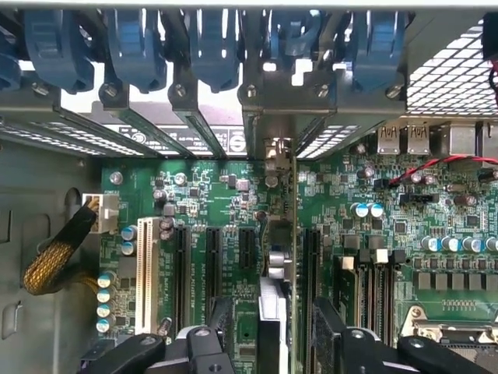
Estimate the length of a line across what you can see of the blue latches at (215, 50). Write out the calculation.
Actual span ≈ 1.1 cm
Edges: (190, 51), (236, 50)
Apparent span = √((236 - 190)² + (51 - 50)²) = 46 px
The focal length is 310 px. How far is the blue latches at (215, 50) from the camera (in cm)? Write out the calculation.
Distance = focal length · actual span / apparent span = 310 · 1.1 / 46 = 7.4 cm
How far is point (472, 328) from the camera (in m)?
0.186
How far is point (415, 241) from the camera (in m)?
0.196
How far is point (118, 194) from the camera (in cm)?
19.9
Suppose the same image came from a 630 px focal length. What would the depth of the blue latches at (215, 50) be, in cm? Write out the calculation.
Distance = focal length · actual span / apparent span = 630 · 1.1 / 46 = 15.1 cm
